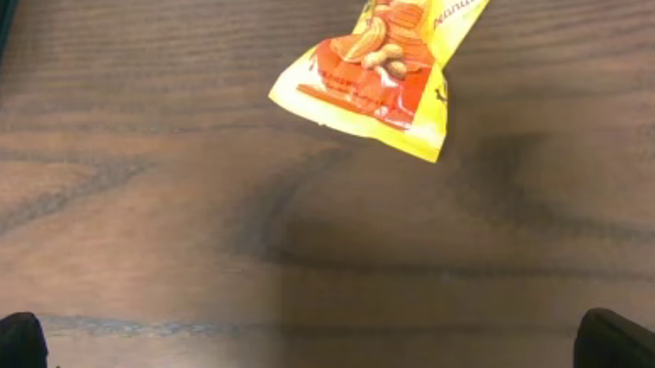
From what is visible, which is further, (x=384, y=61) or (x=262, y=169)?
(x=262, y=169)

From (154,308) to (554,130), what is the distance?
0.170 m

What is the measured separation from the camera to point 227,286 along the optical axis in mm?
203

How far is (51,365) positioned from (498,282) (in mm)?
163

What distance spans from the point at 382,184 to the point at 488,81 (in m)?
0.065

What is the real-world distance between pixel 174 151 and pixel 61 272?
0.206 feet

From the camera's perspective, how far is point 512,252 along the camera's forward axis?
0.680 ft

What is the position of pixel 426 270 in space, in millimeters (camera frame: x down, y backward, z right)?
(32, -205, 36)

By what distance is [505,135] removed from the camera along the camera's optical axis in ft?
0.731

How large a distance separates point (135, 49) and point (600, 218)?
20.3 centimetres

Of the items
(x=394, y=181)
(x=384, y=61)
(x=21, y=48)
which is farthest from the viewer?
(x=21, y=48)

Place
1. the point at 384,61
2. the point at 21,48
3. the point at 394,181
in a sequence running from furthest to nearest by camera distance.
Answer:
the point at 21,48 → the point at 394,181 → the point at 384,61

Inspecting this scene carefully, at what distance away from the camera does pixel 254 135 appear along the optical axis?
223 mm

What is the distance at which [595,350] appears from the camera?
91 mm

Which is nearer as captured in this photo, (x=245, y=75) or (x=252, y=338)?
(x=252, y=338)

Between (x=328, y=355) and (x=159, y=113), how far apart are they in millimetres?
118

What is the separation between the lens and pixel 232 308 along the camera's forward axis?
7.87 inches

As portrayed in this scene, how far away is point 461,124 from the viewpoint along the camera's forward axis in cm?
22.4

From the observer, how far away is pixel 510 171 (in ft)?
0.714

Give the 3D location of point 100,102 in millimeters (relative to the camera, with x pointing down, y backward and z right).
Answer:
(-35, -228, -97)

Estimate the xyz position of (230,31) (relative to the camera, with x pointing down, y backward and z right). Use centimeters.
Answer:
(-6.9, -24.0, -4.4)

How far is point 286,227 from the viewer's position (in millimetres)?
210

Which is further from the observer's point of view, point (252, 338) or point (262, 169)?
point (262, 169)
